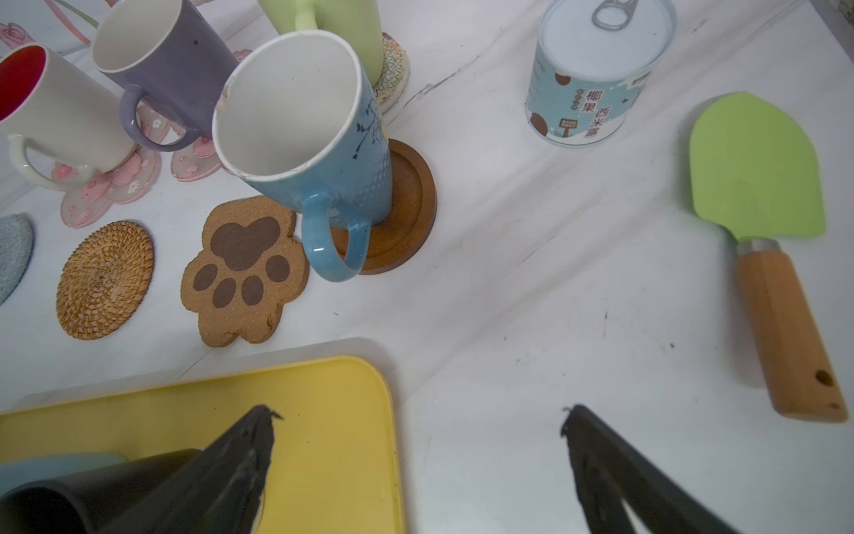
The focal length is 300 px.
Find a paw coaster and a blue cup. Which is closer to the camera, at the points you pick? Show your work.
Paw coaster: at (247, 273), depth ≈ 25.0 cm
Blue cup: at (271, 132), depth ≈ 18.1 cm
Comparison: 18.1 < 25.0
Closer: blue cup
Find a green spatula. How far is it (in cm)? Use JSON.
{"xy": [754, 163], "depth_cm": 19.3}
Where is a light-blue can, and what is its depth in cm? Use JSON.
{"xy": [603, 43], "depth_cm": 17.8}
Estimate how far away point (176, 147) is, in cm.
27.0
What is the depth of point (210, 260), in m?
0.262
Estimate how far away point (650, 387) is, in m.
0.177
